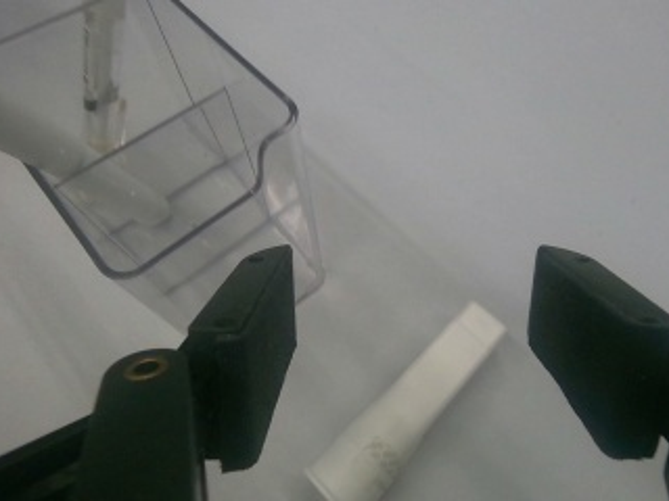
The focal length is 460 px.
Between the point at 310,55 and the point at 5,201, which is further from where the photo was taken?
the point at 310,55

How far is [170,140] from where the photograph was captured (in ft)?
0.484

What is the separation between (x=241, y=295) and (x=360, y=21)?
25.5 centimetres

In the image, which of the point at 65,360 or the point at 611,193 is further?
the point at 611,193

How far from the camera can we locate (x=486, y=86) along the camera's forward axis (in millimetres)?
254

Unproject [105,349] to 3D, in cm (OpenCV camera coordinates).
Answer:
(-9.4, 4.1, 19.3)

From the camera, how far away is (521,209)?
8.52 inches

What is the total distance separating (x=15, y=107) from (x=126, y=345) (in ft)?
0.376

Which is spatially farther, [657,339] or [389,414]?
[389,414]

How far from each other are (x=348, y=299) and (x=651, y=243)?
0.480 feet

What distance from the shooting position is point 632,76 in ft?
0.830

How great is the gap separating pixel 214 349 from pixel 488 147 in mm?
205

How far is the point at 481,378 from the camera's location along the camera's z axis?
18.1 cm

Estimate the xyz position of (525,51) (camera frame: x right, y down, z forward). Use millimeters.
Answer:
(116, -121, 266)

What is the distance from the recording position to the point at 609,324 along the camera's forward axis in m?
0.071

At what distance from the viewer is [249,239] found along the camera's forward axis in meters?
0.133

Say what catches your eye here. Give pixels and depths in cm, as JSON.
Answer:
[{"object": "cylinder", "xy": [408, 412], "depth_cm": 15.6}]

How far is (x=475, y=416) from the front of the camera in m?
0.175
